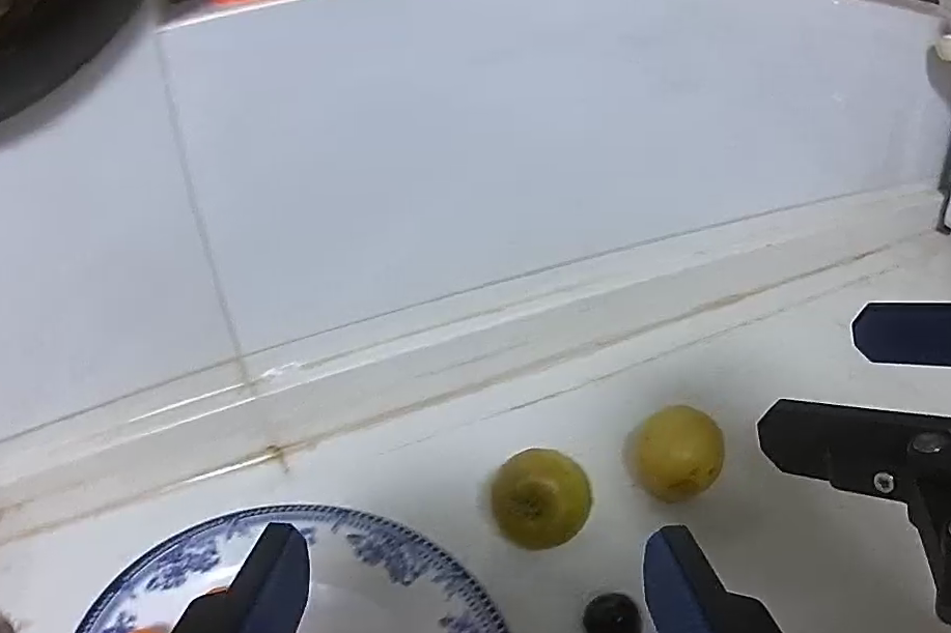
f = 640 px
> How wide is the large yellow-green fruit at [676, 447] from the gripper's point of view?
49 mm
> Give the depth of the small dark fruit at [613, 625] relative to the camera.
249 mm
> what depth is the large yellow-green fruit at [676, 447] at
300 mm
